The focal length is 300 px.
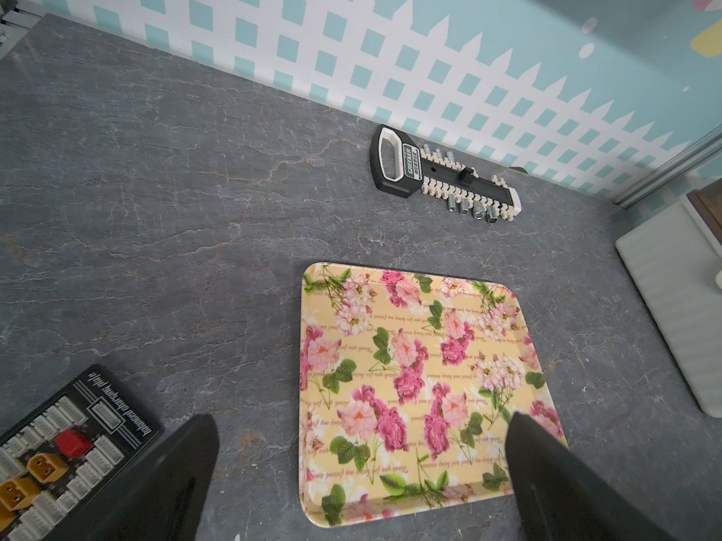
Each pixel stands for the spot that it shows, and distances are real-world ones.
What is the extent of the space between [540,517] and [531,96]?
0.636 meters

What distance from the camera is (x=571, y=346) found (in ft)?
1.447

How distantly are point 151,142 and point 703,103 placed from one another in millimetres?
930

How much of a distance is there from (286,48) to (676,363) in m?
0.795

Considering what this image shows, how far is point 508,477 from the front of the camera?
12.31 inches

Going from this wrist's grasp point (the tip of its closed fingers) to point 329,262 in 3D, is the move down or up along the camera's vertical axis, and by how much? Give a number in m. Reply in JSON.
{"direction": "up", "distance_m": 0.058}

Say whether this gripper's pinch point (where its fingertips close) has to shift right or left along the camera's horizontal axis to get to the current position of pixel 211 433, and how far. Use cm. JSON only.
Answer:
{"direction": "left", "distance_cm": 4.7}

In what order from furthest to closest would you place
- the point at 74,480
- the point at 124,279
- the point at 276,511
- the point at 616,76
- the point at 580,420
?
the point at 616,76, the point at 580,420, the point at 124,279, the point at 276,511, the point at 74,480

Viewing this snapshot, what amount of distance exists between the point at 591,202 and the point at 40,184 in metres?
0.914

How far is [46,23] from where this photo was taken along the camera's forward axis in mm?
358

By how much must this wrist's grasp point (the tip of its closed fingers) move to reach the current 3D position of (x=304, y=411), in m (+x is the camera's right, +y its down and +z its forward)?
(-0.048, 0.067, 0.171)

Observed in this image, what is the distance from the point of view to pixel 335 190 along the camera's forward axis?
0.409 meters

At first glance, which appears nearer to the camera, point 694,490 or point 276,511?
point 276,511

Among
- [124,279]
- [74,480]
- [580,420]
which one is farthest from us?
[580,420]

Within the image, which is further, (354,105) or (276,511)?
(354,105)

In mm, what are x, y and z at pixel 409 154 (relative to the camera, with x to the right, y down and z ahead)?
(77, -175, 482)

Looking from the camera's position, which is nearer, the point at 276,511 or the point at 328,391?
the point at 276,511

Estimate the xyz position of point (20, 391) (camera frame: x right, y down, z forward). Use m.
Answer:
(-0.239, 0.080, 0.212)

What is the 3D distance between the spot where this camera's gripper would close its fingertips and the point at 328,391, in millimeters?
198

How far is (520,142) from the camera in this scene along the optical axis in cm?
62.1

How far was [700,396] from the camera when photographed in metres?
0.481

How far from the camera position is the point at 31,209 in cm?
26.4

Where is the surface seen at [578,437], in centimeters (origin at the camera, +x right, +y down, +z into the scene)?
(26.2, 18.8, 37.2)

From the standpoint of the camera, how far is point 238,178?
361 mm

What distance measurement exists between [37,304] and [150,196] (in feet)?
0.415

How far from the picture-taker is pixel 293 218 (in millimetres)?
363

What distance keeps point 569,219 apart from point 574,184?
0.179 m
